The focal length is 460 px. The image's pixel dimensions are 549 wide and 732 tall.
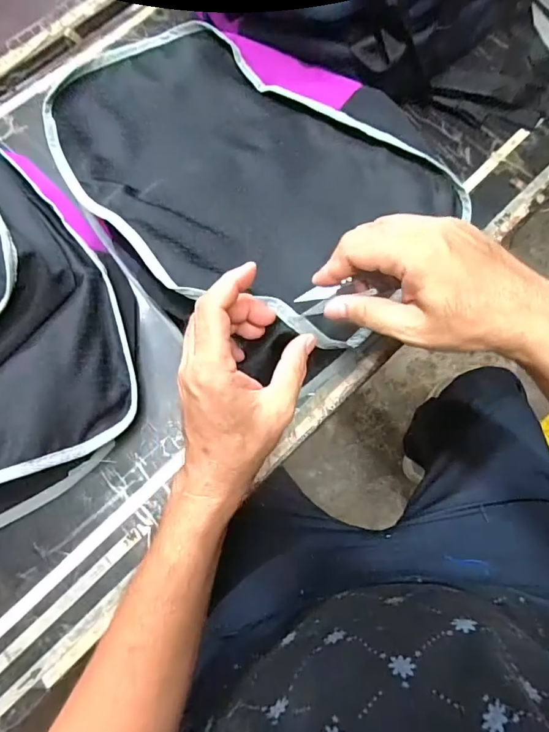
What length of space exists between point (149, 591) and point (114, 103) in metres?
0.486

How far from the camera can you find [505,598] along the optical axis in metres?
0.426

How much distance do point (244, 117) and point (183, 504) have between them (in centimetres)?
42.4

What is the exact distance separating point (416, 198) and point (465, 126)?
0.655 ft

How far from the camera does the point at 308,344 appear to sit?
353mm

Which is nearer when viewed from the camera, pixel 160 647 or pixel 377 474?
pixel 160 647

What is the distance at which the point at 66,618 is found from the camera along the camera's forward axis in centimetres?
42.6

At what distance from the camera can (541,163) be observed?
0.556 m

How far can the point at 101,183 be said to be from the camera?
45.7 cm

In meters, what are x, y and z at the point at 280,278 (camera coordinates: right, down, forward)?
(0.006, -0.084, 0.441)

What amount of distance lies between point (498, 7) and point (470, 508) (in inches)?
24.09

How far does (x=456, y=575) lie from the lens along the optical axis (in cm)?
45.8

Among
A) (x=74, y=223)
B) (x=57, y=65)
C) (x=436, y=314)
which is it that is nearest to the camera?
(x=436, y=314)

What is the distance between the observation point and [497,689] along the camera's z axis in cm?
26.5

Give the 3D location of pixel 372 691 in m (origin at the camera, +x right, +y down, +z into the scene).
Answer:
(0.059, 0.197, 0.278)

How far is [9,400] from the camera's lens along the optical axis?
0.406m

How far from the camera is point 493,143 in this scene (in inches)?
22.23

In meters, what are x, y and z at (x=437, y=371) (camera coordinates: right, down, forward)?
(0.440, 0.014, 1.243)

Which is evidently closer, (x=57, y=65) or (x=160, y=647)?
(x=160, y=647)

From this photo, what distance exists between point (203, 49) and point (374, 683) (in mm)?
638

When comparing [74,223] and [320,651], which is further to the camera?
[74,223]

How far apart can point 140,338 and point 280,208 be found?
204mm

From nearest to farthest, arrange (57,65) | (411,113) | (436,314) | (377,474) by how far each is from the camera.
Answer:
(436,314) < (411,113) < (57,65) < (377,474)
